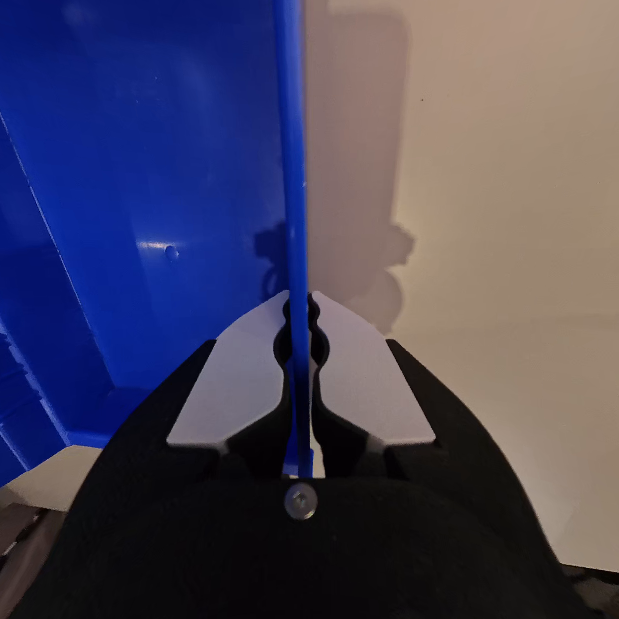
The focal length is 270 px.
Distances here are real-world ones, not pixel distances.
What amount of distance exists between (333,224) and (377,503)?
14.6 centimetres

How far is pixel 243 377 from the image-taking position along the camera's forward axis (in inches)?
3.18

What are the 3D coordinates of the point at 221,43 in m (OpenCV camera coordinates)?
(-0.043, -0.129, 0.132)

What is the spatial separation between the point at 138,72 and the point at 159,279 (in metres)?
0.117

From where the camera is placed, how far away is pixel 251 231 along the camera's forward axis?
0.555ft

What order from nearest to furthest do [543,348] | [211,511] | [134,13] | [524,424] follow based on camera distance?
[211,511] → [134,13] → [543,348] → [524,424]

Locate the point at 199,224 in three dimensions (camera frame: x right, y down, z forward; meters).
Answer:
(-0.070, -0.054, 0.172)

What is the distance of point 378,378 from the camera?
81 millimetres

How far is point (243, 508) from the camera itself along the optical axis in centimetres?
4.9

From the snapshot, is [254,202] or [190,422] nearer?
[190,422]

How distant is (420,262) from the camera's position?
0.170m

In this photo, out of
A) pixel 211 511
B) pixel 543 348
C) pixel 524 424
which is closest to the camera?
pixel 211 511

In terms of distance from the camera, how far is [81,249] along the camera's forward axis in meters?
0.192

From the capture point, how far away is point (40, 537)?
1.386 feet

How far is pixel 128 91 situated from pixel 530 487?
408mm

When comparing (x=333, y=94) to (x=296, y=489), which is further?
(x=333, y=94)

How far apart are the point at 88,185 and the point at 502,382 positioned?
12.18 inches

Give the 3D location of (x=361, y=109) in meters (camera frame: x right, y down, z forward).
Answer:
(0.026, -0.103, 0.141)

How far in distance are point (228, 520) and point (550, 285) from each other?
0.204m

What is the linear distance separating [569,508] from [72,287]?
17.97 inches

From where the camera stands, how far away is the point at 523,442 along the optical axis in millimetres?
217

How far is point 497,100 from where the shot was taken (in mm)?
132

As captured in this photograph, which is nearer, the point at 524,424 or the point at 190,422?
the point at 190,422
